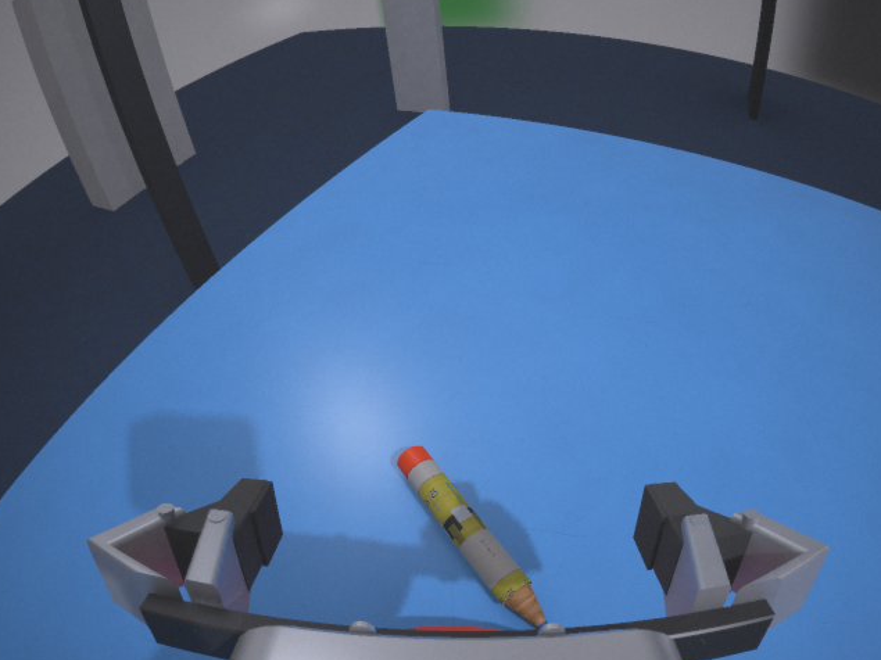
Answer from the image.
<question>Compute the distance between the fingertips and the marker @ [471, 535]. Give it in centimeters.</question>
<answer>11.3 centimetres</answer>
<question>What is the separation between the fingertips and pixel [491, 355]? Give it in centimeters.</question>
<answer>21.1 centimetres</answer>
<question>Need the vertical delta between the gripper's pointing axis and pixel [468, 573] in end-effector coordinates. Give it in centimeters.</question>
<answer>down 9.8 centimetres</answer>
